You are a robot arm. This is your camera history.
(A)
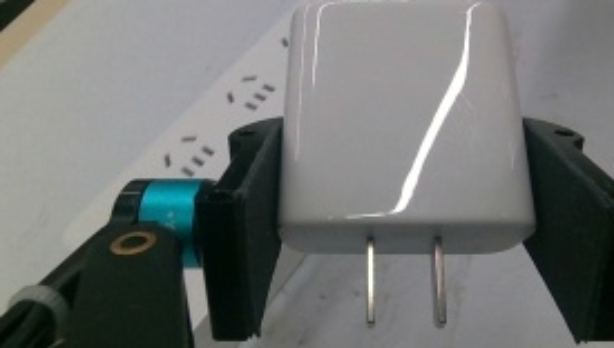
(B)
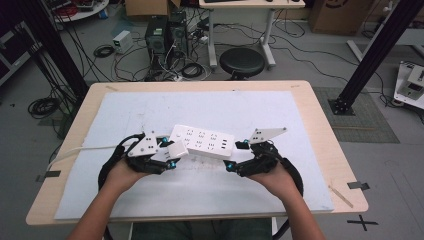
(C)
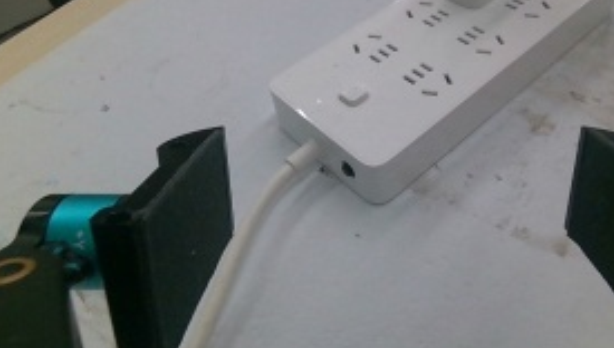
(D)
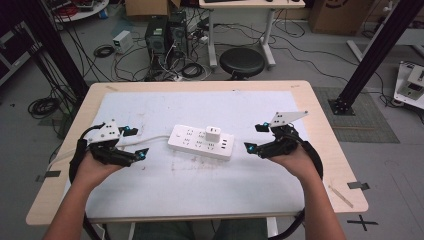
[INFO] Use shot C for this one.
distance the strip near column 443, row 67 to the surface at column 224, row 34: 6.7 inches
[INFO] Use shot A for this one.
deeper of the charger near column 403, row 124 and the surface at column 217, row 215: the charger near column 403, row 124
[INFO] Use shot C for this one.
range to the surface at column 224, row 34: 13.7 inches
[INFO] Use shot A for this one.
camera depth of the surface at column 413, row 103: 3.9 inches
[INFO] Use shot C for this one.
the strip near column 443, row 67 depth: 9.6 inches
